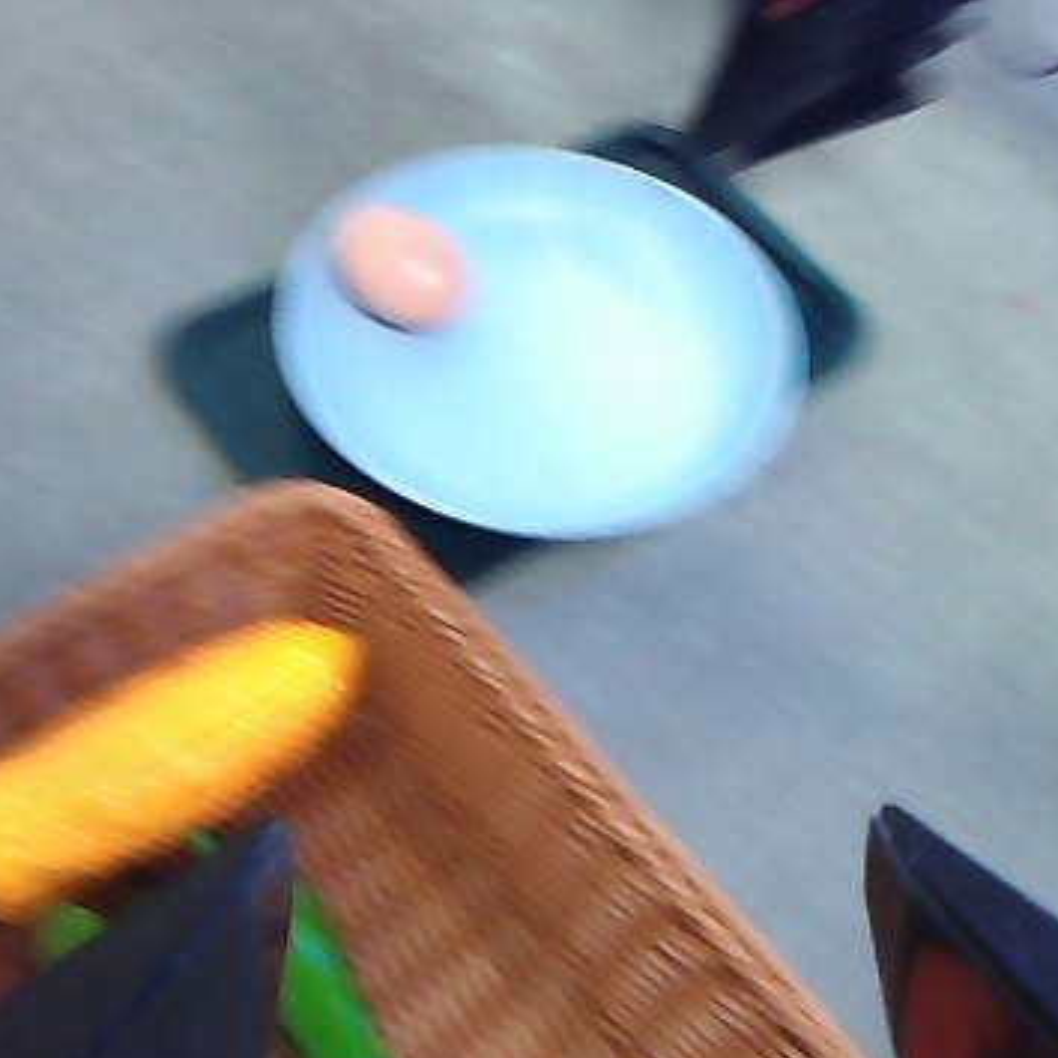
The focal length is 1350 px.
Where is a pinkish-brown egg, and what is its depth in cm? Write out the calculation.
Pixel: (398, 264)
Edge pixels: (336, 225), (460, 303)
Span in the image = √((460 - 336)² + (303 - 225)²) = 146 px
Actual span ≈ 5.9 cm
Depth = focal length × actual span / span in the image = 1350 × 5.9 / 146 = 54.6 cm
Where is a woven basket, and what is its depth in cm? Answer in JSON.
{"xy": [500, 853], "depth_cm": 43.5}
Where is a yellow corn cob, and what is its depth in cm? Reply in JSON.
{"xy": [141, 769], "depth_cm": 40.0}
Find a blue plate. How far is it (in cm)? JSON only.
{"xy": [593, 372], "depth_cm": 57.6}
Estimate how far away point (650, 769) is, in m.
0.481
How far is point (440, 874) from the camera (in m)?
0.439
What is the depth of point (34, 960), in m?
0.414
